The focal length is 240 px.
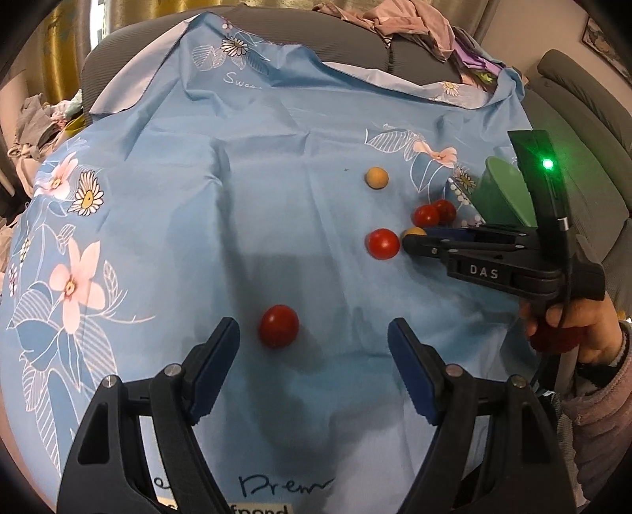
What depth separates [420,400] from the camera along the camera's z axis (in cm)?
7.1

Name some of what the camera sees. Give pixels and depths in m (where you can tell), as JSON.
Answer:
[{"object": "grey sofa seat", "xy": [355, 35]}, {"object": "blue floral cloth", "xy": [236, 206], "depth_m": 0.217}, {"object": "red tomato", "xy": [278, 325], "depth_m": 0.148}]

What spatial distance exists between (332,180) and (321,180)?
0.54 inches

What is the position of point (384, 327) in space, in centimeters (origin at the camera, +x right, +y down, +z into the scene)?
(5.4, 5.4, 18.1)

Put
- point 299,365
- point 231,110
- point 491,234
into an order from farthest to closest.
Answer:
point 231,110 → point 491,234 → point 299,365

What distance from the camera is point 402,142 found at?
31.1 centimetres

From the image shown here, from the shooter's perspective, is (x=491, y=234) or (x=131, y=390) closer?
(x=131, y=390)

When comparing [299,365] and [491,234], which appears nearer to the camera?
[299,365]

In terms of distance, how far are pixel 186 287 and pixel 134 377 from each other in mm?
81

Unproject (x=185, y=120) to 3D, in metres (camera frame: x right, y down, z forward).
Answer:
(-0.195, -0.205, 0.278)

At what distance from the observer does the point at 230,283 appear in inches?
5.79

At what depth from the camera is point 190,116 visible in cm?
28.5

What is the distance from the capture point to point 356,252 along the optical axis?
21.6cm

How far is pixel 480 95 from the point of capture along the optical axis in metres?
0.481

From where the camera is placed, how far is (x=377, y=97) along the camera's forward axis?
473 mm

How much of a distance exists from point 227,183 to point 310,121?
0.526 ft

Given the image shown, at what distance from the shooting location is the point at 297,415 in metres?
0.130

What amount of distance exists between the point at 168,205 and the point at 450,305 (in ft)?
0.902
